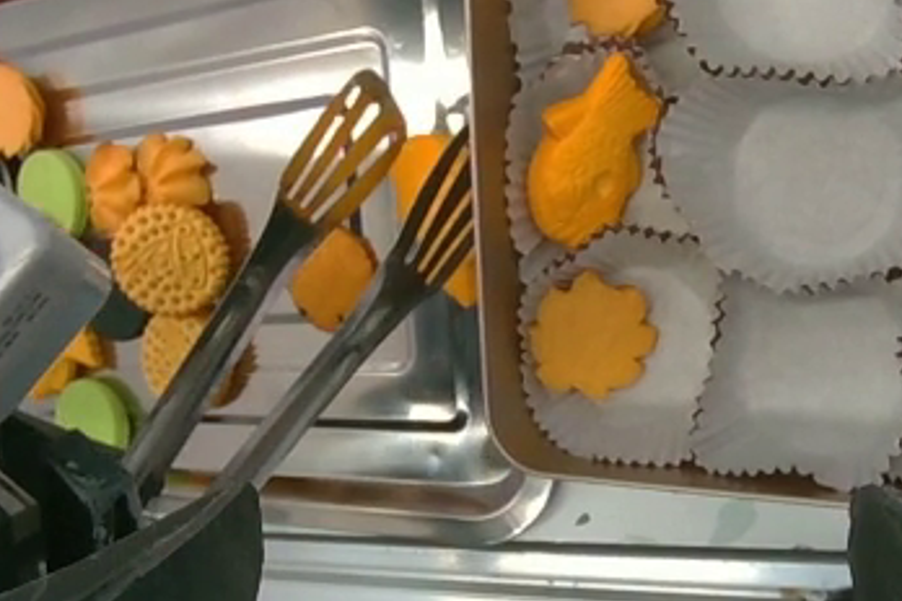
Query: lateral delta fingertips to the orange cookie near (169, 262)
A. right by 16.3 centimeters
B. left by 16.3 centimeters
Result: B
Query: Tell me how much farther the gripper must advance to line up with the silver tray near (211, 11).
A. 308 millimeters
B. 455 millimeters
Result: A
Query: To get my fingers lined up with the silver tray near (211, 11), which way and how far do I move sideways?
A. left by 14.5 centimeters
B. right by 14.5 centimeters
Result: A
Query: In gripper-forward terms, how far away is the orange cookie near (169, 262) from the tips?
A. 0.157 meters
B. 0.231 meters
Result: B
